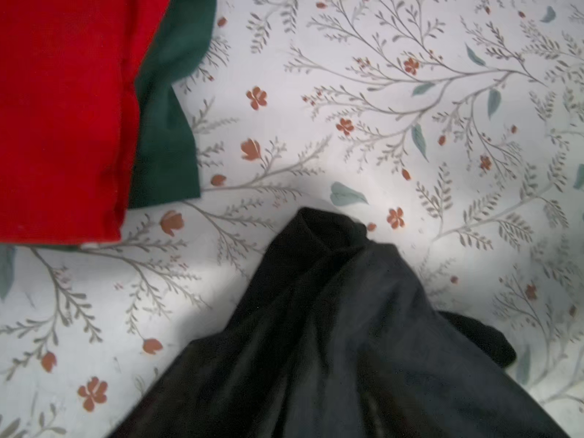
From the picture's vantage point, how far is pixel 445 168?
0.740 ft

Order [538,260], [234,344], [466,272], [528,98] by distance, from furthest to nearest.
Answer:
1. [528,98]
2. [538,260]
3. [466,272]
4. [234,344]

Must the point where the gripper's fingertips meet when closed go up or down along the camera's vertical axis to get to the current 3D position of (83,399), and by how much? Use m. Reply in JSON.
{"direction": "down", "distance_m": 0.049}

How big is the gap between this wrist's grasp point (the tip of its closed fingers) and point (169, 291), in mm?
97

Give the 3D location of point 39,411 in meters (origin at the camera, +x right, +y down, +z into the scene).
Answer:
(-0.146, 0.104, 0.131)

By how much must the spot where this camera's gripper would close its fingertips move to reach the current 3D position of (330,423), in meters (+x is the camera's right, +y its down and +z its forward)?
(0.020, 0.013, -0.011)

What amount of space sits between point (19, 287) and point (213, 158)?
0.453 ft

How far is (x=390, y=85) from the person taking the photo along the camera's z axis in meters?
0.221

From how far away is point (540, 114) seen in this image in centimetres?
26.4

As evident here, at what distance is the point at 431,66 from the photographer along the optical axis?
23.6cm

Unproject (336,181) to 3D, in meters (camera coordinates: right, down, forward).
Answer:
(0.035, -0.028, 0.197)

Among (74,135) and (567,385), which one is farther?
(567,385)

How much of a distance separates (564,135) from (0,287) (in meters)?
0.480

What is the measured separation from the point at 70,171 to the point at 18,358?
114 millimetres

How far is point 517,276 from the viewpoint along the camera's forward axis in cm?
23.1

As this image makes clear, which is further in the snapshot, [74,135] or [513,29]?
[513,29]

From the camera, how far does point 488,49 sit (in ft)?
0.842

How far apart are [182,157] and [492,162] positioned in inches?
10.60

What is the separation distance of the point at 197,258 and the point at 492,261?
0.246 meters

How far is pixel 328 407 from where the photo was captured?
0.083m

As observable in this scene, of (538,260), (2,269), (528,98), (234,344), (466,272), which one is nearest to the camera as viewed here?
(234,344)

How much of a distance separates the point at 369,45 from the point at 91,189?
23.5 centimetres

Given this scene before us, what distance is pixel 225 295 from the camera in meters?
0.165

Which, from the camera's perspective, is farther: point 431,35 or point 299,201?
point 431,35

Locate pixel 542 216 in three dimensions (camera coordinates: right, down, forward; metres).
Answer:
(0.234, -0.002, 0.247)

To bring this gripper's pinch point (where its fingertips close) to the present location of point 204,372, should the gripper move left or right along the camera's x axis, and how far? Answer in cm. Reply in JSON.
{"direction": "left", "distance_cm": 2.3}

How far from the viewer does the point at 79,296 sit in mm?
143
